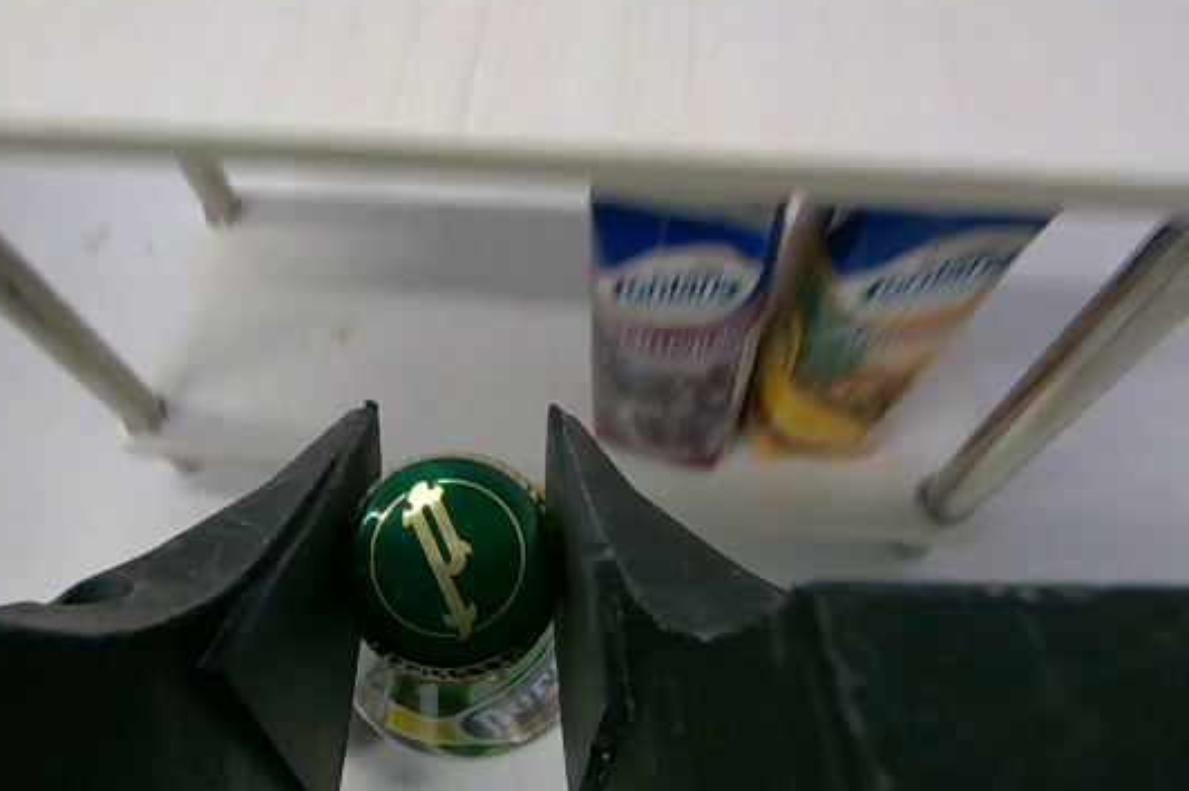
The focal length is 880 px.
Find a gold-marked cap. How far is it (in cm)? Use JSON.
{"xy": [457, 591], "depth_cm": 11.0}
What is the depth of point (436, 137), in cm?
25.1
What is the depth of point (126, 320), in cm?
65.8
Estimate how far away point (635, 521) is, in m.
0.096
